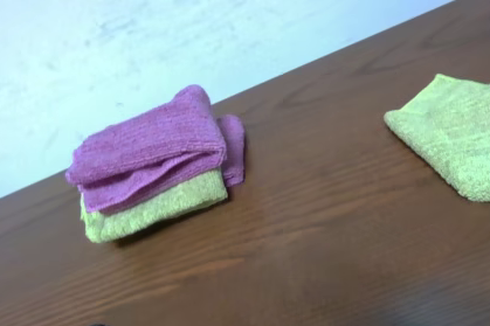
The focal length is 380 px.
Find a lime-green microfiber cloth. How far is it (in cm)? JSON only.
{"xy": [198, 193], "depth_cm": 37.7}
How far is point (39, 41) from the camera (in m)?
0.512
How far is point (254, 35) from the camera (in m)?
0.565
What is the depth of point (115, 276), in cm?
37.5
